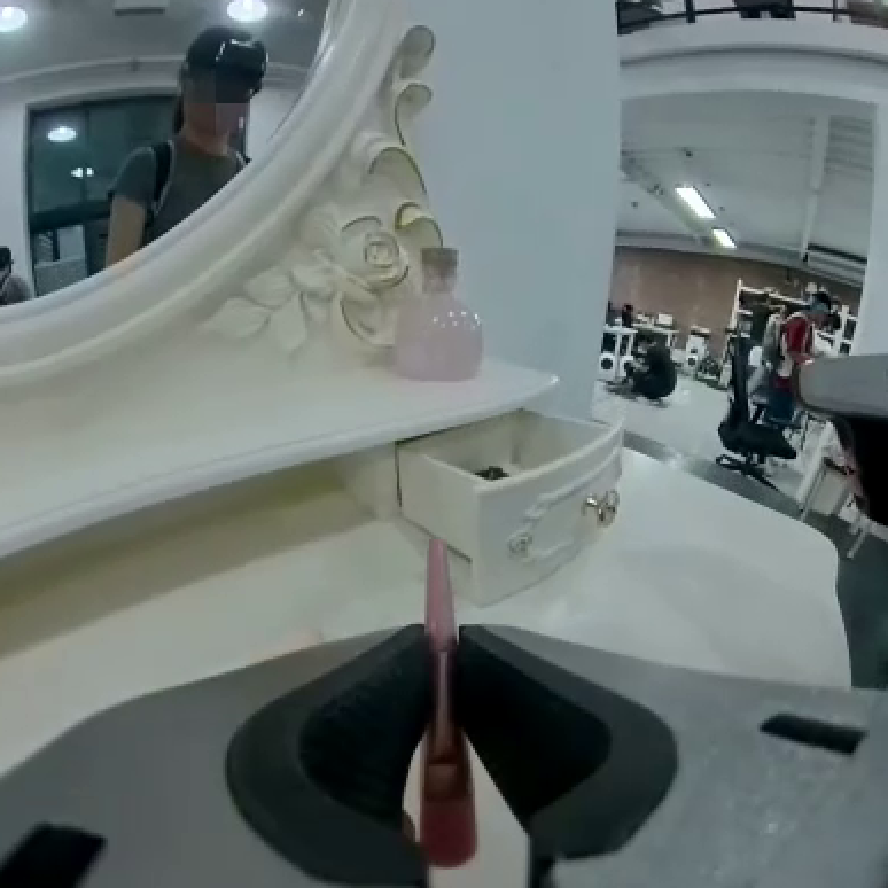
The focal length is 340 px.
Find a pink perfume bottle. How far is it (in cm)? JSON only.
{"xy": [437, 326], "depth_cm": 26.5}
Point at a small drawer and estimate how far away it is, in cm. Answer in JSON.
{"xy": [510, 496], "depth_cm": 17.1}
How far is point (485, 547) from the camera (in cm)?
17.6
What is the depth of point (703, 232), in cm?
309.2
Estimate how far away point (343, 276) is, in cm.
25.7
